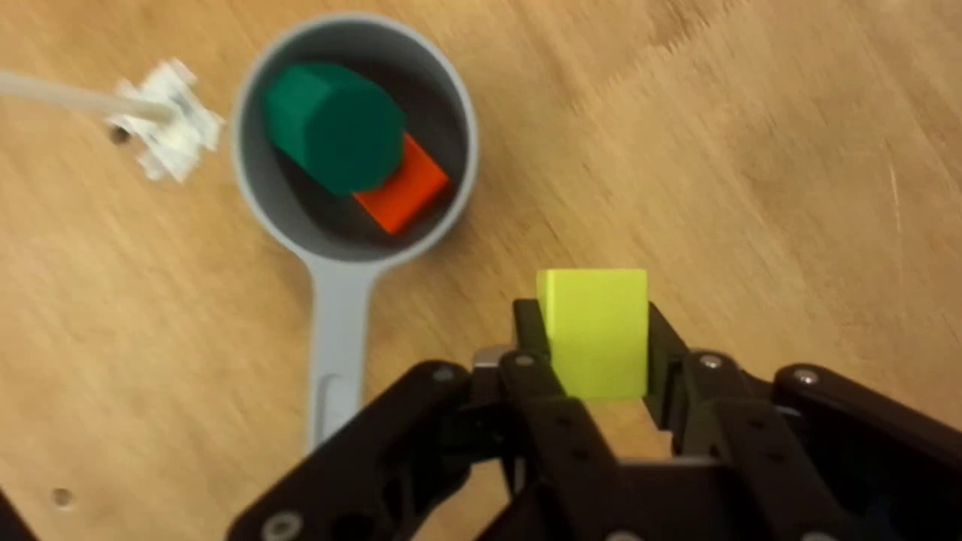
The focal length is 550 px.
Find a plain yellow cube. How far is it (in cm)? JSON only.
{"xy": [597, 334], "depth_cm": 15.1}
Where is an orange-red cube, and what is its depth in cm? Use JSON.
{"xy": [405, 188], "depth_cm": 21.5}
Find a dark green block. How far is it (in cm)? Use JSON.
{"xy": [338, 128], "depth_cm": 18.2}
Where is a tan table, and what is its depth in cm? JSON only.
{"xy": [714, 188], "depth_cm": 24.6}
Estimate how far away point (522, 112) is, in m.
0.246
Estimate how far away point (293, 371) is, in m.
0.260
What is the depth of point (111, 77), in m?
0.252
